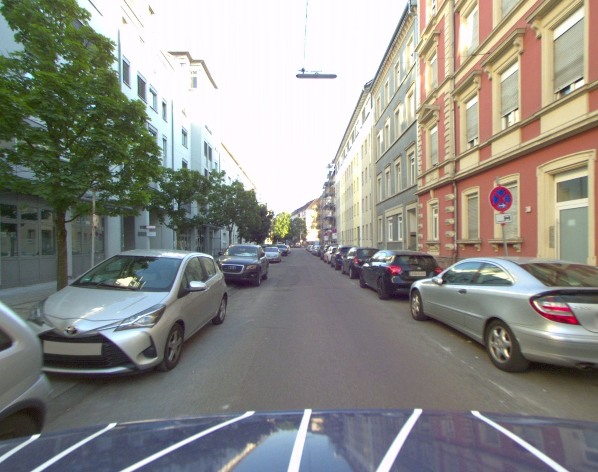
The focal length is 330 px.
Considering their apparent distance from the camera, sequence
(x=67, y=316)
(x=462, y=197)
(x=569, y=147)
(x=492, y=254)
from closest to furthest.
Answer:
(x=67, y=316)
(x=569, y=147)
(x=492, y=254)
(x=462, y=197)

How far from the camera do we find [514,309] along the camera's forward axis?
3723 millimetres

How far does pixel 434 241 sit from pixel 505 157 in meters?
6.52

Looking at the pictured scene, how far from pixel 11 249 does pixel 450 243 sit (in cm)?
1681

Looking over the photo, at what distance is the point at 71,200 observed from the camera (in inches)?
263

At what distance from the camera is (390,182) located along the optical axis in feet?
77.4

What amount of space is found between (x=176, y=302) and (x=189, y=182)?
37.6 ft

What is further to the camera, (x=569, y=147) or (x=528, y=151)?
(x=528, y=151)

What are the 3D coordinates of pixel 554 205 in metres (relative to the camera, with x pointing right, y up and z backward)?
(6.93, 0.83, -8.61)

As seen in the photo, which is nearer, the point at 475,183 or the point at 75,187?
the point at 75,187

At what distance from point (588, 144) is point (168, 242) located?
25.8 m

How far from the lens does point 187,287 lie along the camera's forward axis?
5.09 m

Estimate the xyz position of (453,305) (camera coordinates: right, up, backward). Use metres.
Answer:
(2.45, -1.09, -5.03)

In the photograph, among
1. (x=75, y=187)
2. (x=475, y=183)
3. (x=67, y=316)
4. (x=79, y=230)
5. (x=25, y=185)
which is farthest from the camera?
(x=79, y=230)

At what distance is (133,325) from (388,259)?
6.95m

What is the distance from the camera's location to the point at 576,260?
8010 millimetres

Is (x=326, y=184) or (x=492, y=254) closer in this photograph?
(x=492, y=254)

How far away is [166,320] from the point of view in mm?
4177

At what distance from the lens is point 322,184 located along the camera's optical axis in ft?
209

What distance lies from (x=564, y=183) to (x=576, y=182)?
0.37m

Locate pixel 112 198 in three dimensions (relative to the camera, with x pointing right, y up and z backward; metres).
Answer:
(-5.69, 1.12, -10.18)

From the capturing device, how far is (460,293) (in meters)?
5.23

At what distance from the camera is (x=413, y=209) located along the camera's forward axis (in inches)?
742
